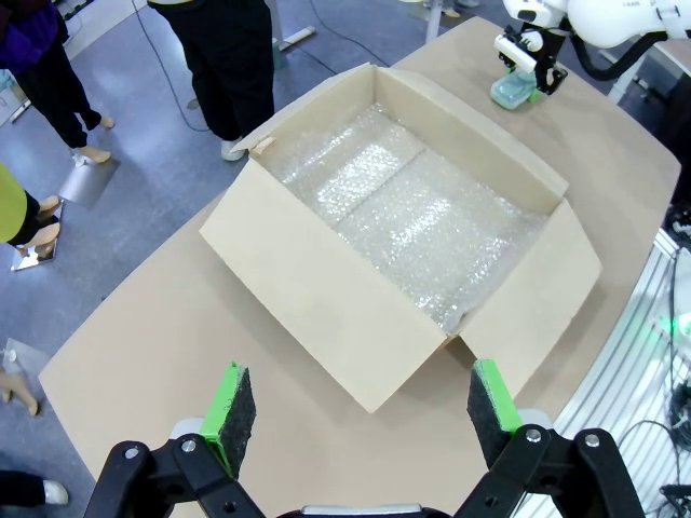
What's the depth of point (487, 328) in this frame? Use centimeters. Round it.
~41cm
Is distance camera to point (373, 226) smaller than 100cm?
yes
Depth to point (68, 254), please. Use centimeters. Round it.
~157cm
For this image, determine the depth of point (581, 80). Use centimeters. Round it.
~70cm
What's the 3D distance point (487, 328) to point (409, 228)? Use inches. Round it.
~8in
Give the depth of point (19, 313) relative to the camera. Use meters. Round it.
~1.46m
